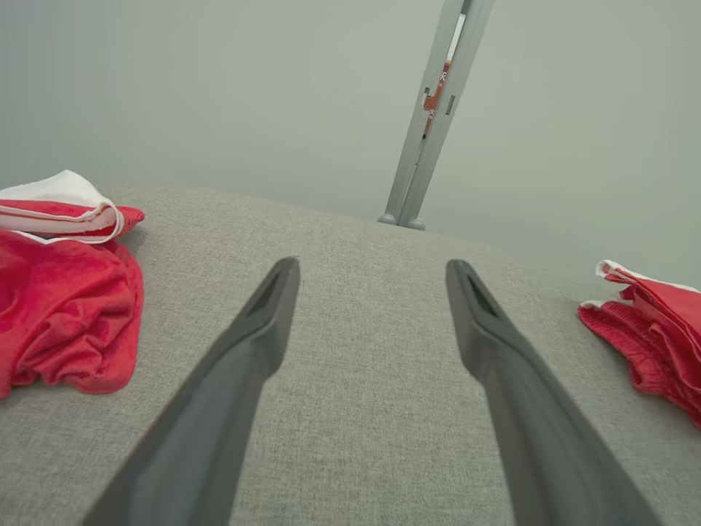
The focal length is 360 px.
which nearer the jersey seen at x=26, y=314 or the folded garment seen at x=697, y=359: the jersey
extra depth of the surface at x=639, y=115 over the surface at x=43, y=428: 48.9 cm
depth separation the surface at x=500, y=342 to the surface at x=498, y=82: 55.0 cm
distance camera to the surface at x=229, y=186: 72.4 cm
